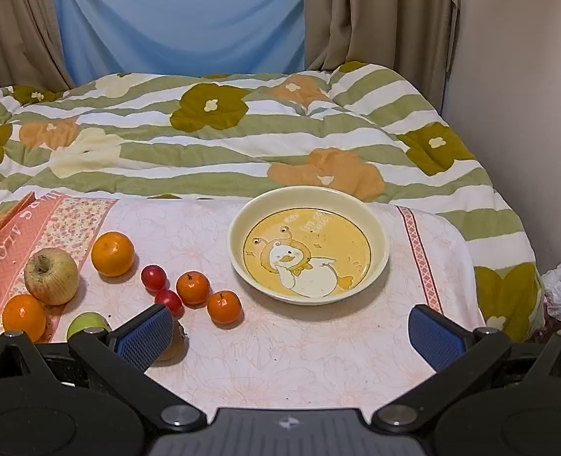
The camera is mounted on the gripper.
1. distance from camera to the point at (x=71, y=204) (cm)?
Somewhere near 55.0 cm.
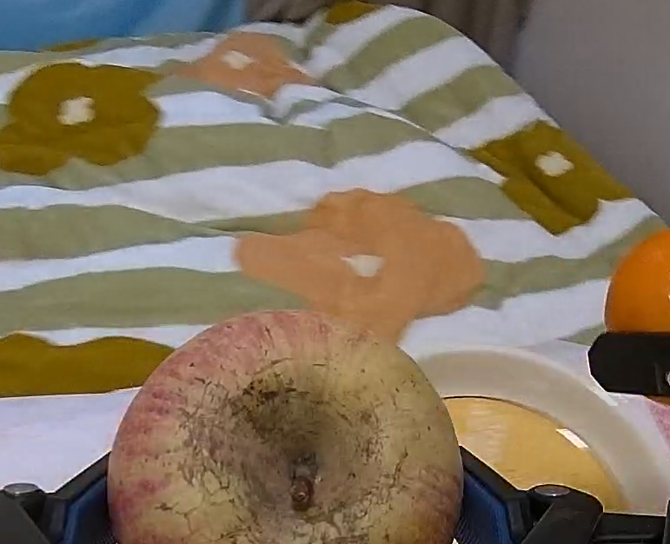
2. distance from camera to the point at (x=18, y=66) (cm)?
Somewhere near 91.8 cm.
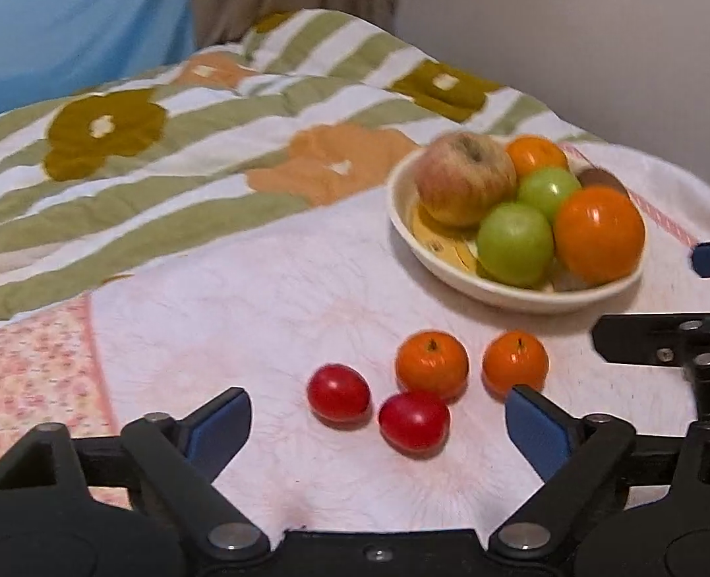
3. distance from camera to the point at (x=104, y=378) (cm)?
Somewhere near 26.9 cm.
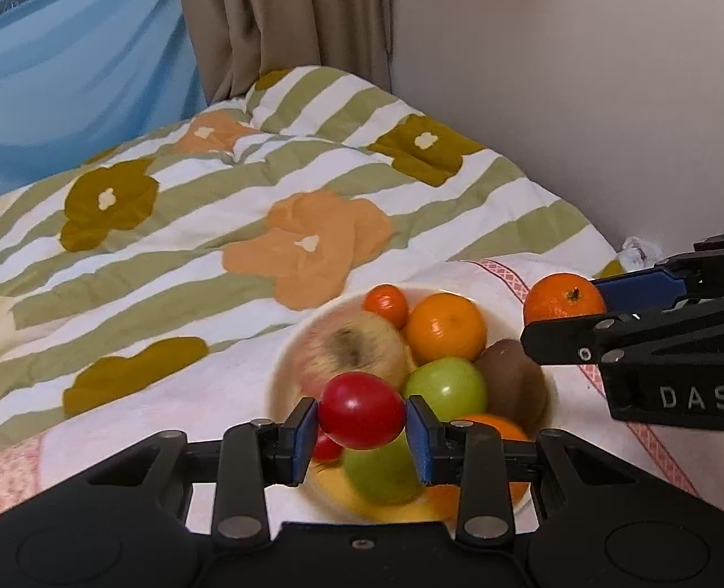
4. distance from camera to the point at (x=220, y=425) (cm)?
Somewhere near 28.6 cm.
